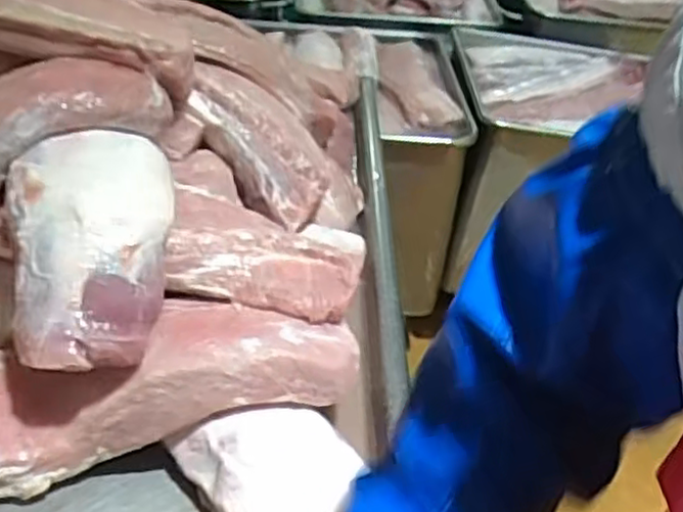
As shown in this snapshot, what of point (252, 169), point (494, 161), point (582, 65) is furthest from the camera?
point (582, 65)

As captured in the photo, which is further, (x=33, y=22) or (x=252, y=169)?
(x=252, y=169)

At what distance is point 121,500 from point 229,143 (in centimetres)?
38.2

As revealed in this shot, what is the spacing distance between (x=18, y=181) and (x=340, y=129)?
519 mm

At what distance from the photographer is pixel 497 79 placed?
1.758 meters

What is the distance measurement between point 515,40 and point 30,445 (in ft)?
5.747

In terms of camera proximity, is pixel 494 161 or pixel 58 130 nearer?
pixel 58 130

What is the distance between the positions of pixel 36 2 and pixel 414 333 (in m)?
1.318

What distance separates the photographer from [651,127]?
279mm

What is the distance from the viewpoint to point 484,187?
160.3 cm

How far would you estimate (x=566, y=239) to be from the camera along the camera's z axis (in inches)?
11.93

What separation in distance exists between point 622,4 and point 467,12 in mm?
524

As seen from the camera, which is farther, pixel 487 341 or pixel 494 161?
pixel 494 161

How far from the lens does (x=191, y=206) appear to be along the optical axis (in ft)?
2.261

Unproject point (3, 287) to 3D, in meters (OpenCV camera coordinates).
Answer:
(-0.323, 0.030, 0.705)

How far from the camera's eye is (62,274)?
579mm

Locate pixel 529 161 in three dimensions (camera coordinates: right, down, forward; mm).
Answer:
(418, -209, 1609)

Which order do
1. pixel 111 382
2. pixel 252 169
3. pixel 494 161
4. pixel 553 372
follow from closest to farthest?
pixel 553 372 < pixel 111 382 < pixel 252 169 < pixel 494 161

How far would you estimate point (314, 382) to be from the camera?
0.634 m

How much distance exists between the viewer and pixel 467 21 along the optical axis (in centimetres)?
211.3

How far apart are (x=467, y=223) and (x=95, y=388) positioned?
1.168 metres

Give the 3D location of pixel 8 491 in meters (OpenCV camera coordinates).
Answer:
(-0.273, 0.193, 0.607)

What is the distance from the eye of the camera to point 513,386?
1.090ft
